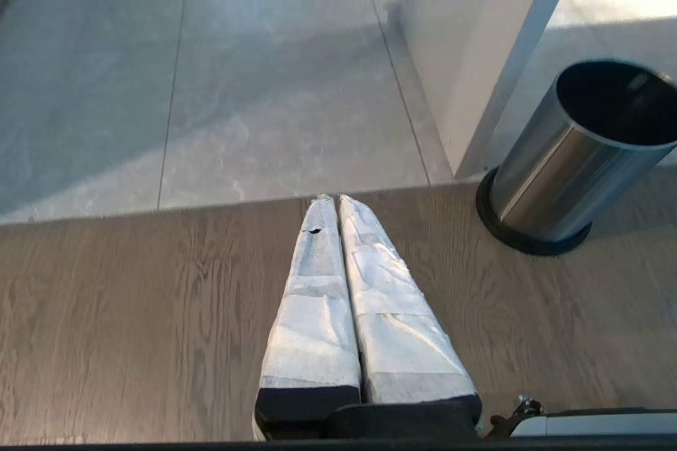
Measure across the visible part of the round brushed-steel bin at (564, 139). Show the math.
True size ≈ 19.6 cm
Edge pixels: (535, 110), (619, 195)
Apparent size = sqrt((619 - 535)^2 + (195 - 110)^2) = 120 px
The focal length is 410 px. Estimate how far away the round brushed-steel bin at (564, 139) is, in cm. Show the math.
Distance = focal length * true size / apparent size = 410 * 19.6 / 120 = 67.0 cm
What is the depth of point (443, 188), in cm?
90.9
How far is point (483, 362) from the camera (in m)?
0.713
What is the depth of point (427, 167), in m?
0.942
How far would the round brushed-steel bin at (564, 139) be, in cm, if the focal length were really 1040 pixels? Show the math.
Distance = focal length * true size / apparent size = 1040 * 19.6 / 120 = 169.9 cm
